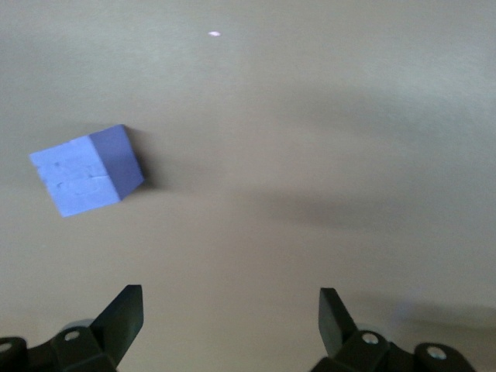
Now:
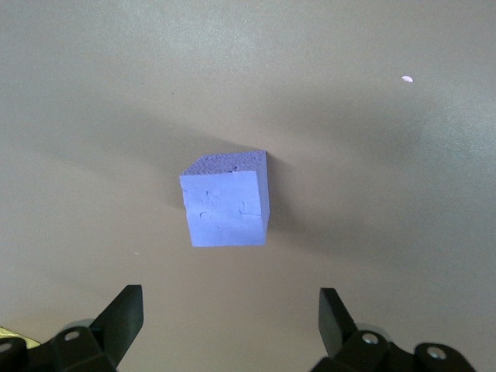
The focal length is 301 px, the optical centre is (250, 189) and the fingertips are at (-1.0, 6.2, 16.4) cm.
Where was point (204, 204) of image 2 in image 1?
[58, 175]
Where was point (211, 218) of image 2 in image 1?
[69, 187]
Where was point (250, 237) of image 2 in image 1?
[107, 197]
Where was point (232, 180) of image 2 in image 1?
[72, 148]
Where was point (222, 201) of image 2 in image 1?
[71, 169]
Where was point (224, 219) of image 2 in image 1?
[79, 185]
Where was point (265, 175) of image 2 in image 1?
[124, 144]
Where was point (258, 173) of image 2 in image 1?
[96, 138]
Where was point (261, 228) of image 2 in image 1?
[112, 186]
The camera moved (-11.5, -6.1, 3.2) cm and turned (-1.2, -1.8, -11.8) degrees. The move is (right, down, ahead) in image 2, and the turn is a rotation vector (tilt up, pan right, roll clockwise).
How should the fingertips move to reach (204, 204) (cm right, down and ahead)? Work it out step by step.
In image 1: (58, 175)
Lens distortion: small
Without the rotation = (58, 175) rotated by (1.2, 1.8, 11.8) degrees = (78, 132)
Shift in x = 78 - 204 = -126 px
Pixels from centre = 78 - 250 = -172 px
Depth = (focal length × move right - pixels from centre × move ahead) / shift = (301 × (-11.5) - (-172) × 3.2) / (-126) = (-3461.5 - (-550.4)) / (-126) = -2911.1 / (-126) = 23.1 cm
Right of the camera = (x - centre x) × depth / focal length = (204 - 250) × 23.1 / 301 = -3.5 cm
Down from the camera = (y - centre y) × depth / focal length = (204 - 189) × 23.1 / 301 = 1.2 cm
Offset = (right, down, depth) - fingertips = (-3.5, 1.2, 23.1) - (-1.0, 6.2, 16.4) = (-2.5, -5.0, 6.7) cm
Between the fingers? no
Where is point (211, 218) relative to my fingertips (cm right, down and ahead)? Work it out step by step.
In image 1: (69, 187)
Lens distortion: small
Without the rotation = (69, 187) rotated by (1.2, 1.8, 11.8) degrees = (86, 145)
Shift in x = 86 - 211 = -125 px
Pixels from centre = 86 - 250 = -164 px
Depth = (focal length × move right - pixels from centre × move ahead) / shift = (301 × (-11.5) - (-164) × 3.2) / (-125) = (-3461.5 - (-524.8)) / (-125) = -2936.7 / (-125) = 23.5 cm
Right of the camera = (x - centre x) × depth / focal length = (211 - 250) × 23.5 / 301 = -3.0 cm
Down from the camera = (y - centre y) × depth / focal length = (218 - 189) × 23.5 / 301 = 2.3 cm
Offset = (right, down, depth) - fingertips = (-3.0, 2.3, 23.5) - (-1.0, 6.2, 16.4) = (-2.0, -3.9, 7.1) cm
Between the fingers? no
